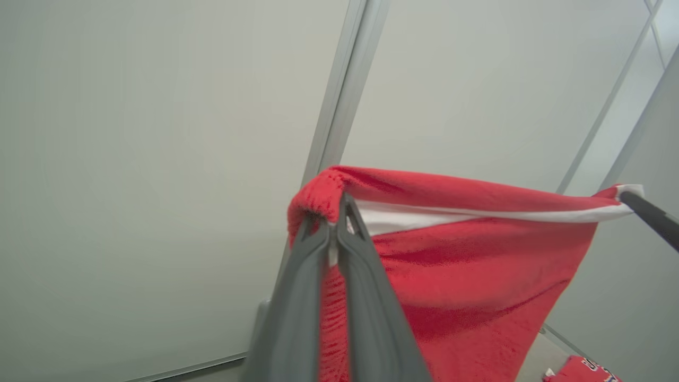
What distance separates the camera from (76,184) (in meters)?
0.327

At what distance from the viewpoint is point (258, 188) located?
44.1 centimetres

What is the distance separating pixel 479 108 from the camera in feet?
1.939

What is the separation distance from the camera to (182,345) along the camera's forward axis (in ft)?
1.614

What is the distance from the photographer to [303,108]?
1.380 ft

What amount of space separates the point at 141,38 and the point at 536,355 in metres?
0.803

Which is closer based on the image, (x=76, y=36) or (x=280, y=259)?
(x=76, y=36)

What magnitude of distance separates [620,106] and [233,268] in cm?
120.1

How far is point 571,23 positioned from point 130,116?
930 millimetres

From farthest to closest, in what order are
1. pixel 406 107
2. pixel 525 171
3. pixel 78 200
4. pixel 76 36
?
1. pixel 525 171
2. pixel 406 107
3. pixel 78 200
4. pixel 76 36

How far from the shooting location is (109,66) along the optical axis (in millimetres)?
298

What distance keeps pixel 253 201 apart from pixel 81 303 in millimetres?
307

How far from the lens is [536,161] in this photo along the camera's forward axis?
78.3 centimetres

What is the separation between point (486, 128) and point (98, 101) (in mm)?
727

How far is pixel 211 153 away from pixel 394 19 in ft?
1.196

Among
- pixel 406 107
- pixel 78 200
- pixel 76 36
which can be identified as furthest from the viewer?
pixel 406 107

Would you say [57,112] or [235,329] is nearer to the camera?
[57,112]

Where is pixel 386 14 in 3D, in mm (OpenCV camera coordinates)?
(77, -271, 420)

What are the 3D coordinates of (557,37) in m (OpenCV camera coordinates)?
(0.525, -0.345, 0.606)

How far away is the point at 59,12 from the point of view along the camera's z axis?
0.852 feet

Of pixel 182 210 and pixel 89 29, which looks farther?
pixel 182 210

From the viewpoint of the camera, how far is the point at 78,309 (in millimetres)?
384

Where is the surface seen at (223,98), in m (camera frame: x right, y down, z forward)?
(-0.165, -0.116, 0.365)
